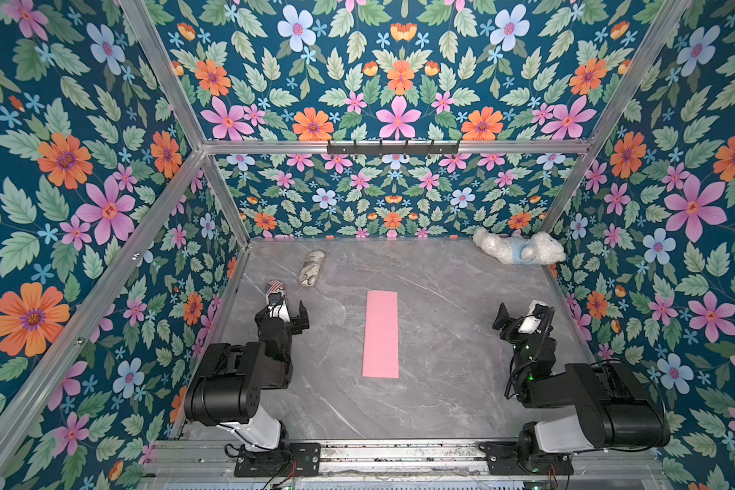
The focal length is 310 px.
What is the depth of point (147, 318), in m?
0.774
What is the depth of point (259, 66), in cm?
78.7
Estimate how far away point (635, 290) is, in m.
0.821
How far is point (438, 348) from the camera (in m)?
0.940
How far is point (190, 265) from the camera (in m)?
0.940
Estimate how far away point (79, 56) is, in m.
0.589
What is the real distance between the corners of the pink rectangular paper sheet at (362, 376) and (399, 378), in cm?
10.8
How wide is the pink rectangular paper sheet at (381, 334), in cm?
10.8
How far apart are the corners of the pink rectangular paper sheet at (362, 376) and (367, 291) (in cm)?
29.1
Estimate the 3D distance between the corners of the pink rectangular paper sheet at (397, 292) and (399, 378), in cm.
29.0
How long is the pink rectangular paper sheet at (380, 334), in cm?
29.9
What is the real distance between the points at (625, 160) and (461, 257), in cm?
54.7
